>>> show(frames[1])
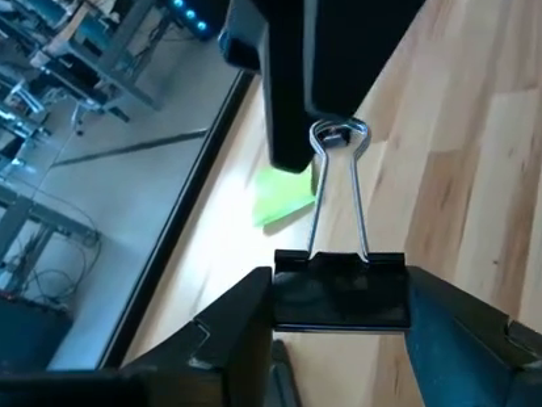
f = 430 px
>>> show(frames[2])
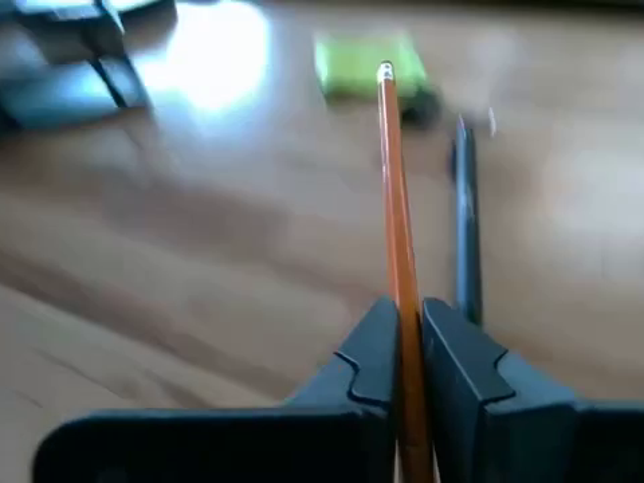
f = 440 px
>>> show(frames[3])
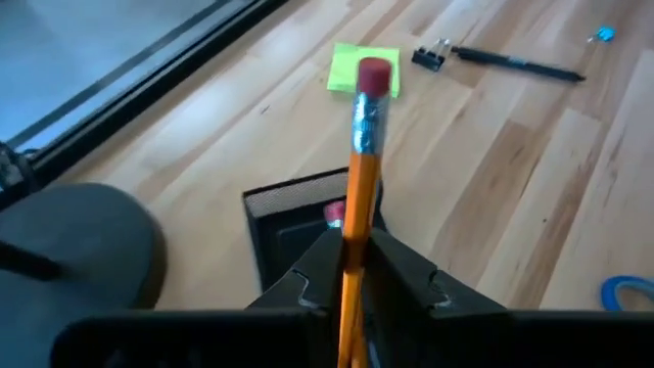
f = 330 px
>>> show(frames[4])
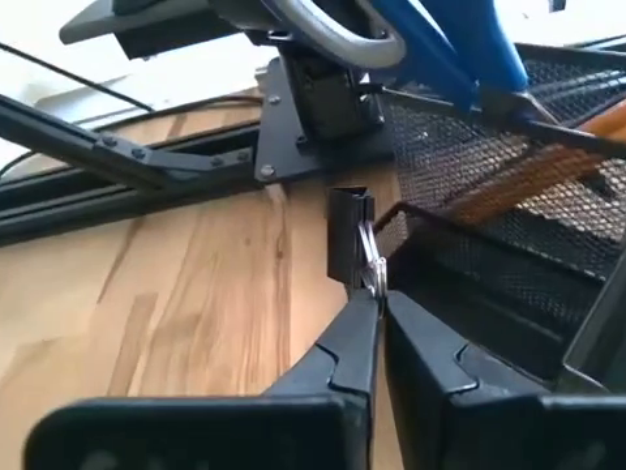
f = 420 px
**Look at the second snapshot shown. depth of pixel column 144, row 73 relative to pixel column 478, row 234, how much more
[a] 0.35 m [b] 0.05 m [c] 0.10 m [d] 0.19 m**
d

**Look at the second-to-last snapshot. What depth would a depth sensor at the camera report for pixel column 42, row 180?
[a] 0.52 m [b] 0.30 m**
b

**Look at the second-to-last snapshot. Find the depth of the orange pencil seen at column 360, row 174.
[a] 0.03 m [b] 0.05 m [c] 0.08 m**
c

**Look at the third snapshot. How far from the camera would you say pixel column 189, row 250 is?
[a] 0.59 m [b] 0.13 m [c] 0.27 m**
c

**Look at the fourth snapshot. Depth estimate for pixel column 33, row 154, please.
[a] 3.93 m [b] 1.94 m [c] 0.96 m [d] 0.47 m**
d

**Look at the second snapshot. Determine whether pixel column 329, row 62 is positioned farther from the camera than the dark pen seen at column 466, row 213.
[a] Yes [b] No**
a

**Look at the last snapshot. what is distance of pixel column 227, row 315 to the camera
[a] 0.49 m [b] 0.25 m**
b

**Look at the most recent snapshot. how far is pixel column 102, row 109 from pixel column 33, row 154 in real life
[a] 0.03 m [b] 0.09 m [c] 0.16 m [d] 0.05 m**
b

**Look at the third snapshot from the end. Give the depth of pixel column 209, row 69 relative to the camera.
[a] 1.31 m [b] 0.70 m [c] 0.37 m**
c

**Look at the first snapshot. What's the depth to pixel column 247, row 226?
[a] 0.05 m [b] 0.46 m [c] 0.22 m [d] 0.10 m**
b

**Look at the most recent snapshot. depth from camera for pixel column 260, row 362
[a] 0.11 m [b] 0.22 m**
b

